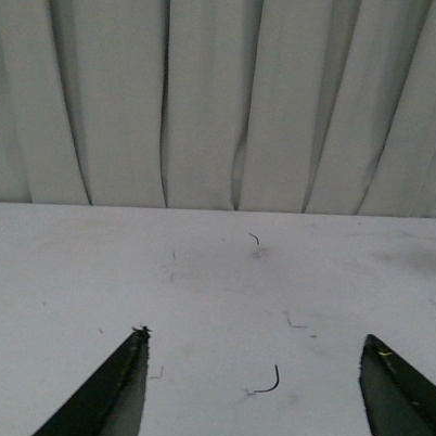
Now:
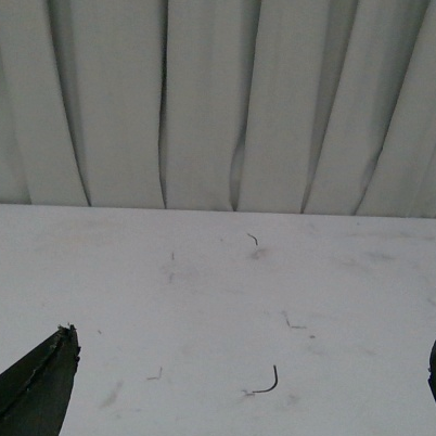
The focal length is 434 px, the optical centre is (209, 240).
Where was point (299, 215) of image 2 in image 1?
[301, 214]
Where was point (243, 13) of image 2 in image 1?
[245, 12]
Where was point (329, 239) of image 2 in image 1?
[330, 239]
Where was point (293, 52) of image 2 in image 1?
[295, 52]
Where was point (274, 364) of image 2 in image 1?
[276, 364]
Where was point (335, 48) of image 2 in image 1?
[337, 48]
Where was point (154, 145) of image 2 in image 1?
[156, 144]
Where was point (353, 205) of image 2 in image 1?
[354, 205]
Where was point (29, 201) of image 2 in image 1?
[30, 199]
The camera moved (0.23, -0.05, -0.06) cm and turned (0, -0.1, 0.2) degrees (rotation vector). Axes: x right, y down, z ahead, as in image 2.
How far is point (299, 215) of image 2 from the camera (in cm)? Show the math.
In image 1: (301, 214)
Lens distortion: small
With the camera's turn undone = (301, 214) rotated by (0, 0.1, -0.2) degrees = (302, 214)
Shift in x = 302 - 299 = 3 px, too small to triangulate
Estimated depth ≈ 71.3 cm
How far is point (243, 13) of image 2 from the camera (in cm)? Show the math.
In image 1: (245, 12)
Lens distortion: small
With the camera's turn undone = (245, 12) rotated by (0, 0.1, -0.2) degrees = (245, 12)
Shift in x = 245 - 243 = 2 px, too small to triangulate
Estimated depth ≈ 53.0 cm
